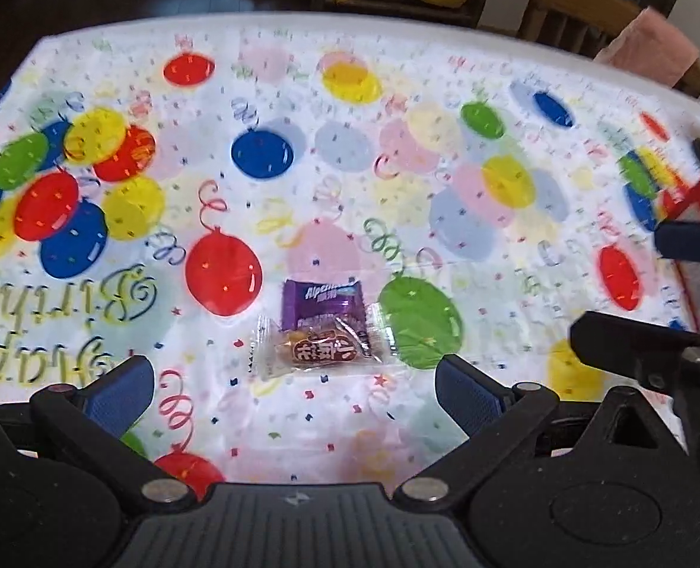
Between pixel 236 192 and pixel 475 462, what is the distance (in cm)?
21.3

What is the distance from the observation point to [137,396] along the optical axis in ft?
0.404

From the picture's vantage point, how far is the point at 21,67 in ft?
0.892

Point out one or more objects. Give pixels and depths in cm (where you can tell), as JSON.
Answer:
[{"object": "clear-wrapped brown sweet", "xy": [317, 348]}, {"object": "purple wrapper", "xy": [322, 302], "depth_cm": 21.7}]

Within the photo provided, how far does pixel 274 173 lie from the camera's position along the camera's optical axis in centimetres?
25.8

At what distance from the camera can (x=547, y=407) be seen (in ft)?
0.297

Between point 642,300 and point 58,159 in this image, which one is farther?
point 642,300

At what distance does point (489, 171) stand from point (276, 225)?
0.519 ft

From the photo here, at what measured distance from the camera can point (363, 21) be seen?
0.380 metres

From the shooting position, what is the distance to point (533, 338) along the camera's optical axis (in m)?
0.236

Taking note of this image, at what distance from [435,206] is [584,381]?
0.461ft

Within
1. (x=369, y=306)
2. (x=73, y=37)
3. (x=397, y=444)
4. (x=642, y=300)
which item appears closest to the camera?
(x=397, y=444)

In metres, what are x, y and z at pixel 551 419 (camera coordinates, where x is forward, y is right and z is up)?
(0.089, 0.045, -0.030)

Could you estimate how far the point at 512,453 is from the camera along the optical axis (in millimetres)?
75

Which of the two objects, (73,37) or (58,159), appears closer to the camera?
(58,159)

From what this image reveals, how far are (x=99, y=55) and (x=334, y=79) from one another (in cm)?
20.1

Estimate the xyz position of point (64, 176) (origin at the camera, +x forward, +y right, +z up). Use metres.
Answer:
(0.229, -0.176, 0.066)

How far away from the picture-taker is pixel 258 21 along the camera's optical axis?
1.145 feet
